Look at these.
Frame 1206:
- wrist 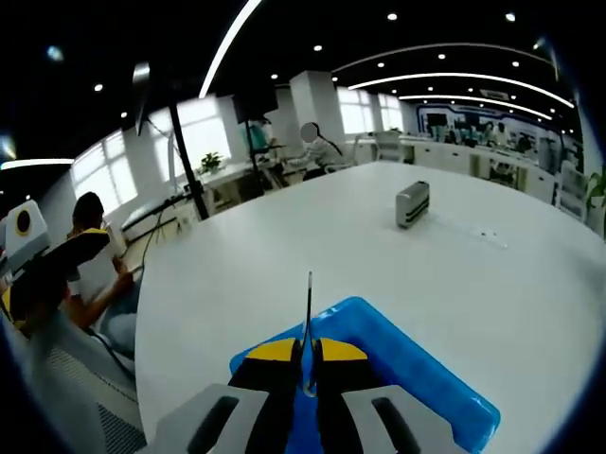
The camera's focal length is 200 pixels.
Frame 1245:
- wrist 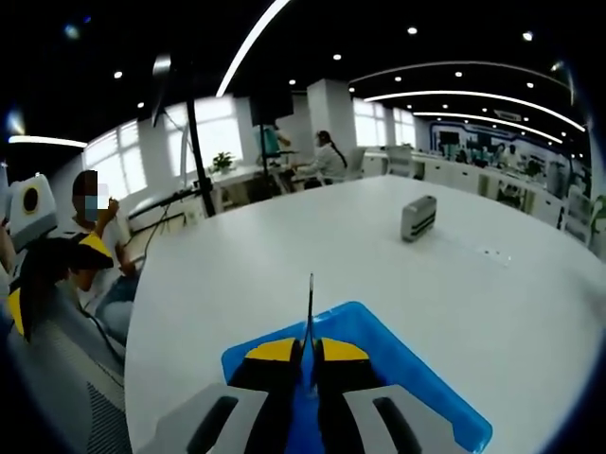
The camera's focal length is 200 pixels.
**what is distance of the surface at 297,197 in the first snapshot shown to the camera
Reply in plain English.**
Somewhere near 0.631m.

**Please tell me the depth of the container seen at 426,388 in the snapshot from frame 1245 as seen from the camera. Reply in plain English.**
0.086m or so.

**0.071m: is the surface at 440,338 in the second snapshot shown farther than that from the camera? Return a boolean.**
True

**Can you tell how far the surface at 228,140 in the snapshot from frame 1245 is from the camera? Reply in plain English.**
Around 3.600m.

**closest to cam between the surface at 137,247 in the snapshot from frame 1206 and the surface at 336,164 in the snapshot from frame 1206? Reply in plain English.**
The surface at 336,164 in the snapshot from frame 1206, by the look of it.

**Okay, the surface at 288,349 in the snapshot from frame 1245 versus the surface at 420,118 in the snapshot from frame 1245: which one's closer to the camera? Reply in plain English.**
The surface at 288,349 in the snapshot from frame 1245 sits closer.

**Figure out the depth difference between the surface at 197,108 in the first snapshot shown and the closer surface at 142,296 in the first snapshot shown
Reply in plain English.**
The surface at 197,108 in the first snapshot shown is farther by 2.694m.

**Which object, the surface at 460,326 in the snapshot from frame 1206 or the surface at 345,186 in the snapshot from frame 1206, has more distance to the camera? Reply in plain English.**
That's the surface at 345,186 in the snapshot from frame 1206.

